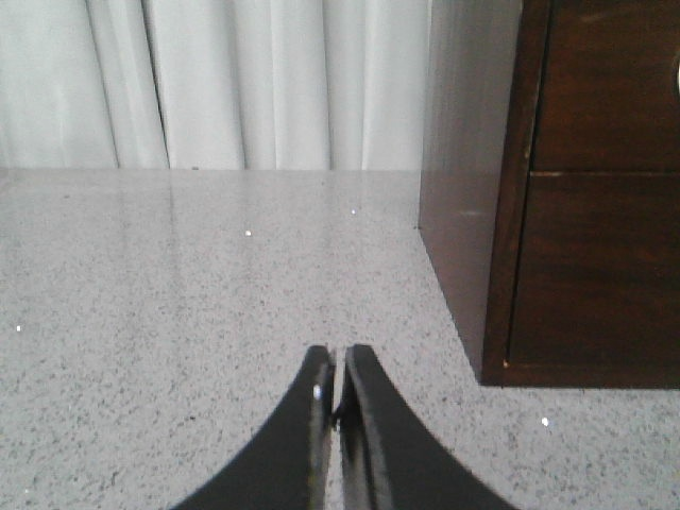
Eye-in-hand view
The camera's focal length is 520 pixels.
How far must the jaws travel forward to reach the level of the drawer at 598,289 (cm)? 13.2cm
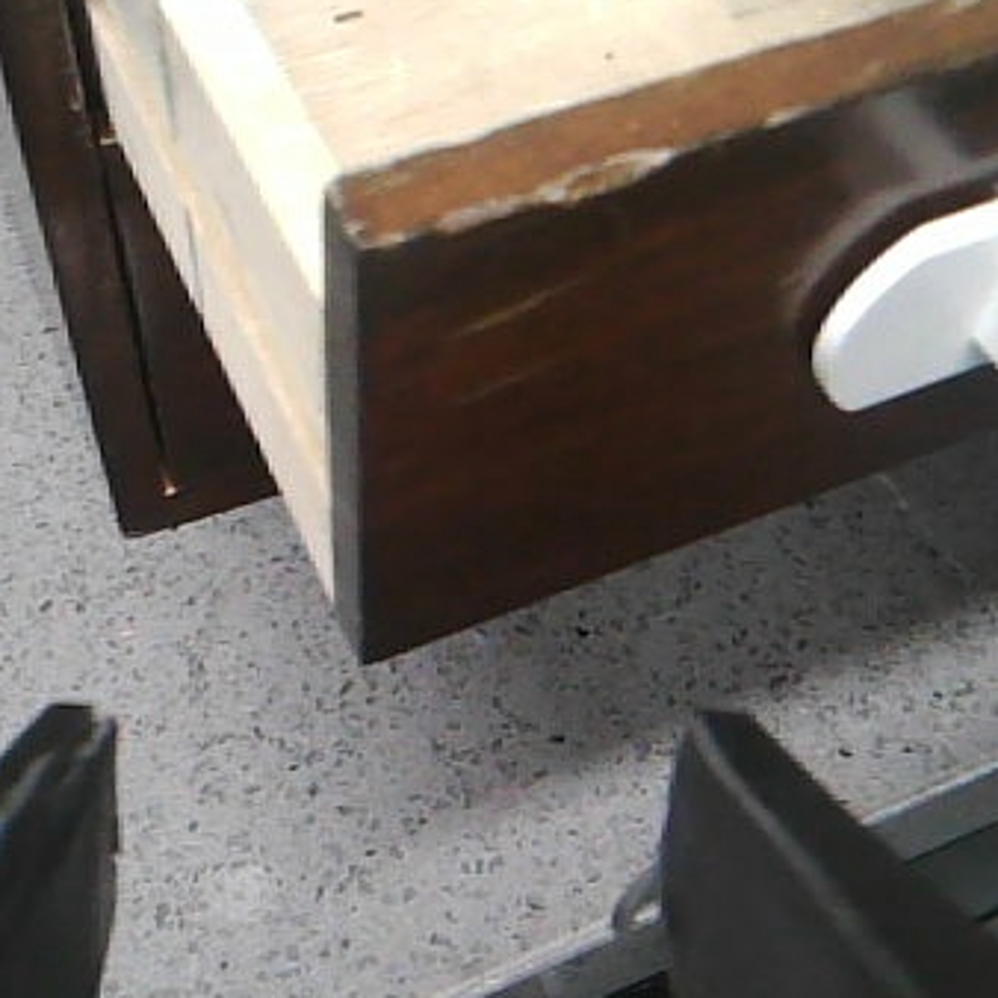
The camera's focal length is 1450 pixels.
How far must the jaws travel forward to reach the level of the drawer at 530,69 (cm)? 17.5cm
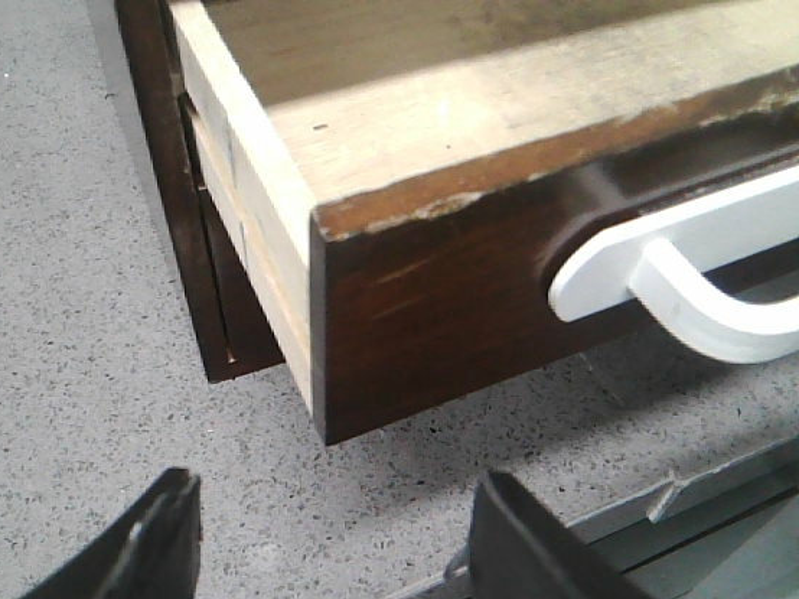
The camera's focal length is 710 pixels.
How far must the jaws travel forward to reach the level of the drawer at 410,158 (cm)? 16.5cm
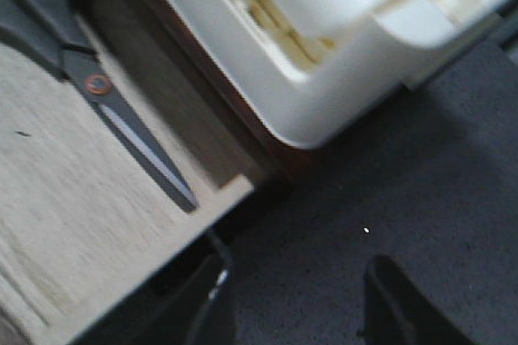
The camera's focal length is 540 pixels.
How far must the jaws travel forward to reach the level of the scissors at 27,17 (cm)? 16.7cm
